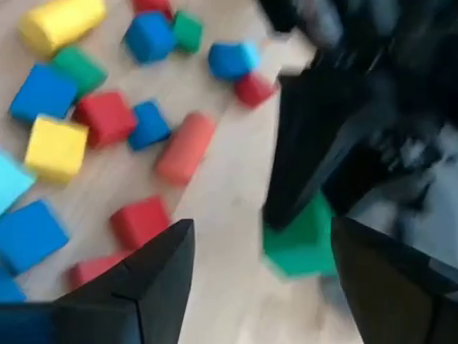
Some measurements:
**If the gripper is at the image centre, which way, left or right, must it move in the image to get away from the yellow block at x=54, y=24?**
Right

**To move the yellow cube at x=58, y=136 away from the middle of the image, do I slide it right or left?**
Left

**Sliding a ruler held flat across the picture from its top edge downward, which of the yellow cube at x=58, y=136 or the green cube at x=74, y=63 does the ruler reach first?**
The green cube

